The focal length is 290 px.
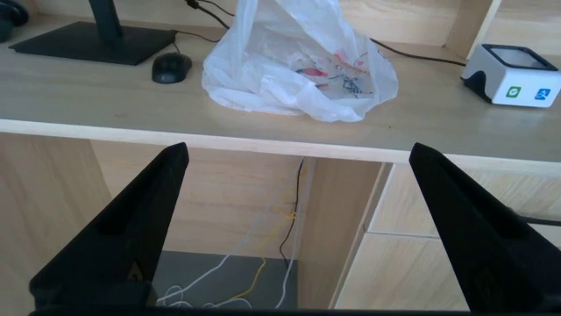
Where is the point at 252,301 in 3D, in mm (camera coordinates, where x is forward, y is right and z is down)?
(1140, -112, 534)

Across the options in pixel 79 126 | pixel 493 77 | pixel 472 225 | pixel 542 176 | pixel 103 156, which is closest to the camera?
pixel 472 225

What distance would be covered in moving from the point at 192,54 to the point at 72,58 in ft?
0.659

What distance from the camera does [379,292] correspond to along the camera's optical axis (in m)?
0.536

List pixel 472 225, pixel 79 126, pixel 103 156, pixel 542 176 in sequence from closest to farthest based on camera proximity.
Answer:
pixel 472 225 < pixel 79 126 < pixel 542 176 < pixel 103 156

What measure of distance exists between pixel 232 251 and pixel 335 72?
97.8 centimetres

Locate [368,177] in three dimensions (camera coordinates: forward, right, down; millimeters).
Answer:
(419, 126, 18)

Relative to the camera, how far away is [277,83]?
1.068 ft

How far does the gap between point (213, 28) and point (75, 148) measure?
569mm

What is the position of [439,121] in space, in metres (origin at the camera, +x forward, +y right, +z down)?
(0.410, 0.225, -0.062)

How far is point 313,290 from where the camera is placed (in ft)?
2.642

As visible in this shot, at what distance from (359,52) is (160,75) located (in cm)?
33.8

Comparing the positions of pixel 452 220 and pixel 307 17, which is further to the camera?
pixel 307 17

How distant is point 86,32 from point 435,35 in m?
0.796

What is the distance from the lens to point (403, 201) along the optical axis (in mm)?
396

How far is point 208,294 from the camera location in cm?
115.7

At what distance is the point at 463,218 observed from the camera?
9.5 cm

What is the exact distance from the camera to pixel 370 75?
44.6 centimetres

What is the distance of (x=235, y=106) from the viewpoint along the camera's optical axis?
0.389m

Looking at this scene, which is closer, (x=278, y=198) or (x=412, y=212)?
(x=412, y=212)

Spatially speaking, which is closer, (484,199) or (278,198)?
(484,199)

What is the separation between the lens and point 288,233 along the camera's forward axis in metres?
1.139

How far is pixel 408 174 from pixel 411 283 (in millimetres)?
259
